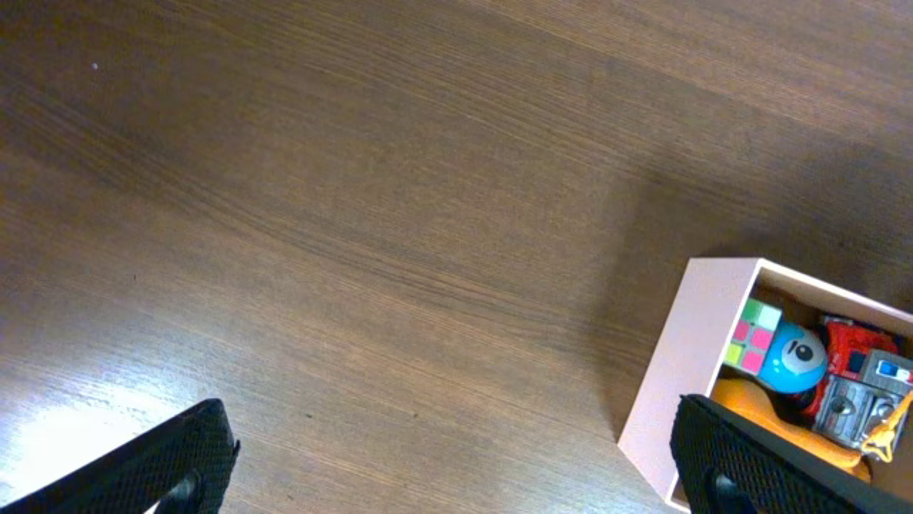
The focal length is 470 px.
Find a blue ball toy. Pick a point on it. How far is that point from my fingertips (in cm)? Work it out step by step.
Where the fingertips would meet: pixel (454, 422), depth ≈ 9.5 cm
Blue ball toy: pixel (793, 369), depth ≈ 36.9 cm
Ahead = object depth − fingertip depth = 36.9 − 9.5 = 27.4 cm
Right of the fingertips ≈ 27.0 cm
Down from the fingertips ≈ 5.5 cm
Straight-line distance = √(ahead² + right² + down²) = √(27.4² + 27.0² + 5.5²) = 38.9 cm
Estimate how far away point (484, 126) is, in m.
0.43
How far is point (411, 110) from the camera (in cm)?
43.4
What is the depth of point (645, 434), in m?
0.38
